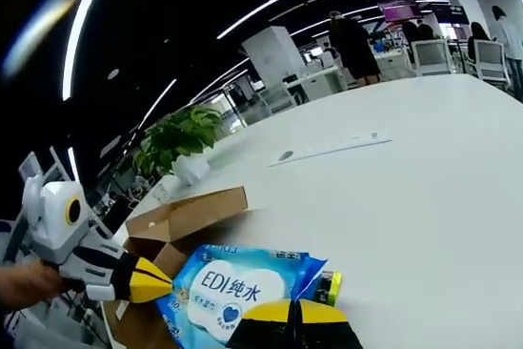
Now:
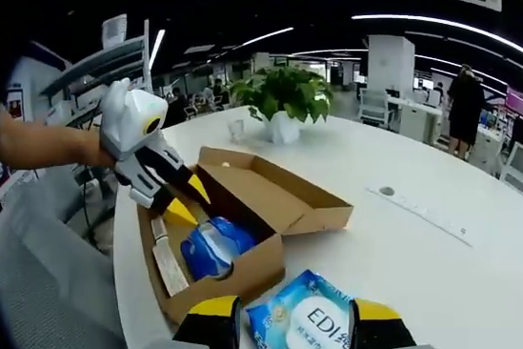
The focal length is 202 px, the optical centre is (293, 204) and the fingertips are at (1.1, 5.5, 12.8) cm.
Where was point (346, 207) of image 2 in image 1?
[234, 189]
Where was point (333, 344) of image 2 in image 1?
[226, 297]
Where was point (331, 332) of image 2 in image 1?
[222, 286]
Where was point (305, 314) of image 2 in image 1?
[200, 282]
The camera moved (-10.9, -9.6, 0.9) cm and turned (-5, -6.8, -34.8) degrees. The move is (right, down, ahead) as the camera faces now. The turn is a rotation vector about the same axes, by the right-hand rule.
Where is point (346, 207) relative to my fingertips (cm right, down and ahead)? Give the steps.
Same point in image 1: (234, 189)
Lens distortion: small
Without the rotation = (234, 189) rotated by (5, 6.8, 34.8) degrees = (281, 149)
Disparity in x = 281 - 346 = -65 px
Pixels from centre = 281 - 293 = -12 px
Depth = (focal length * move right - pixels from centre * move ahead) / disparity = (202 * (-10.9) - (-12) * 0.9) / (-65) = (-2201.8 - (-10.8)) / (-65) = -2191 / (-65) = 33.7 cm
Right of the camera ~ 9.0 cm
Down from the camera ~ 0.4 cm
Offset = (right, down, depth) - fingertips = (9.0, 0.4, 33.7) - (1.1, 5.5, 12.8) = (7.9, -5.1, 20.9) cm
Between the fingers? no
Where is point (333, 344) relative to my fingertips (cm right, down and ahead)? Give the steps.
Same point in image 1: (226, 297)
Lens distortion: too large to triangulate
Depth ~ 16.7 cm
Right of the camera ~ 4.1 cm
Down from the camera ~ 14.2 cm
Offset = (right, down, depth) - fingertips = (4.1, 14.2, 16.7) - (1.1, 5.5, 12.8) = (3.0, 8.7, 3.9) cm
Between the fingers? no
